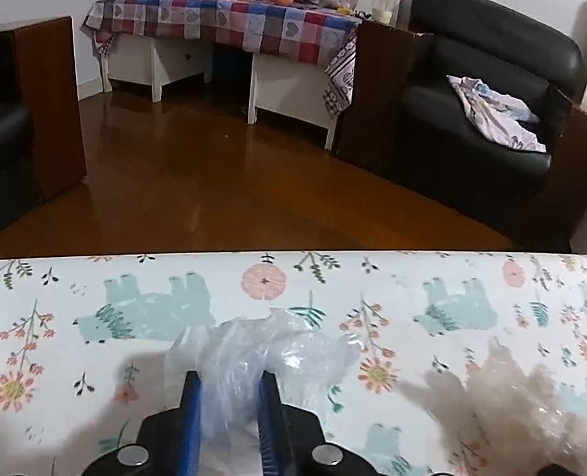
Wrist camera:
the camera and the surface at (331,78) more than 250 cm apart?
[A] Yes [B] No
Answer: B
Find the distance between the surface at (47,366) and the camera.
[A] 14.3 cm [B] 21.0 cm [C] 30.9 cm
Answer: A
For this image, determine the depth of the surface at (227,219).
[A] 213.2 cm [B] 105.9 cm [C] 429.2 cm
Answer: B
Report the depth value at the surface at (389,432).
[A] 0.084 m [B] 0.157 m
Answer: B
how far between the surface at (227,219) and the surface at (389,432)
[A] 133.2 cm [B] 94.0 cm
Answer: B
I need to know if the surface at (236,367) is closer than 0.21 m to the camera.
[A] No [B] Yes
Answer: B
